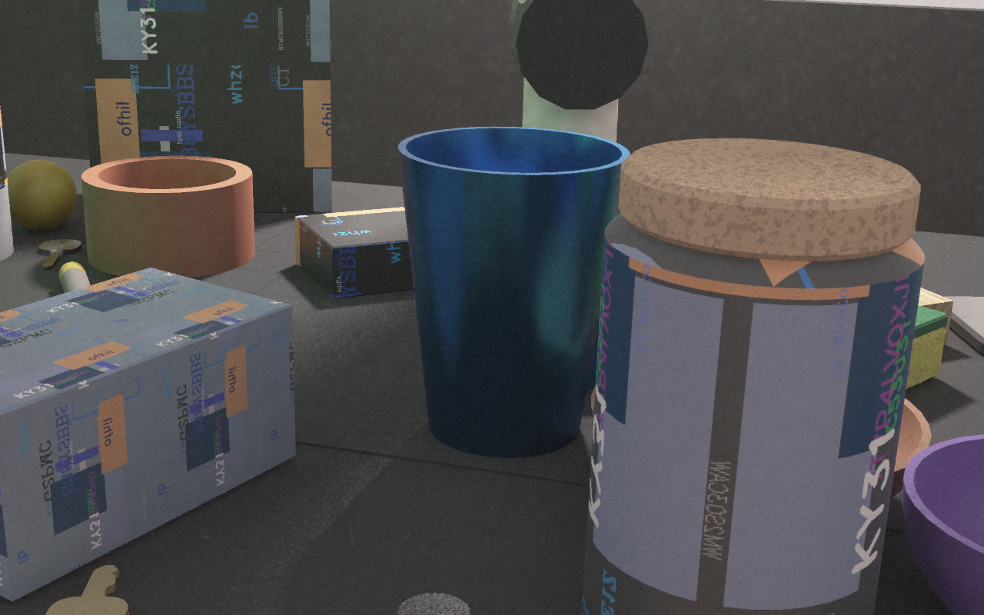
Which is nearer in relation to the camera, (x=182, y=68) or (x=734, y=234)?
(x=734, y=234)

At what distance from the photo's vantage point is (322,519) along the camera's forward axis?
17.52 inches

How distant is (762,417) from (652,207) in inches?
2.27

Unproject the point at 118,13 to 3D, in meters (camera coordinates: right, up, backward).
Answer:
(-0.229, 0.180, -0.782)

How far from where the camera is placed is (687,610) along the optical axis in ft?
1.08

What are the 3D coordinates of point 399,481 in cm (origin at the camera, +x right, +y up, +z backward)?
(-3.4, -6.5, -47.4)

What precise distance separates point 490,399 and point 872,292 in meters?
0.20

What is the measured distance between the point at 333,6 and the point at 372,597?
842mm

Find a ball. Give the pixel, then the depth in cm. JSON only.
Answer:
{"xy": [41, 194], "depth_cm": 75.7}

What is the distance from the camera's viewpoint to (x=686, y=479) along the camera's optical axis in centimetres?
31.9

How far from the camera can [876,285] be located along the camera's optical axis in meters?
0.30

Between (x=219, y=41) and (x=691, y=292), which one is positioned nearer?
(x=691, y=292)

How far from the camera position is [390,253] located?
0.68 metres

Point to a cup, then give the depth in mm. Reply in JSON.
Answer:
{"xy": [507, 279], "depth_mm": 461}

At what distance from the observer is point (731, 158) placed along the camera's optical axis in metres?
0.34

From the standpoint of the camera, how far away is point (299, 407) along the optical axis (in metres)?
0.53

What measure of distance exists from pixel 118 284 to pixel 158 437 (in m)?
0.09

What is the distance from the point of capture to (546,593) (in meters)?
0.40

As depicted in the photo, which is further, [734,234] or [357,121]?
[357,121]
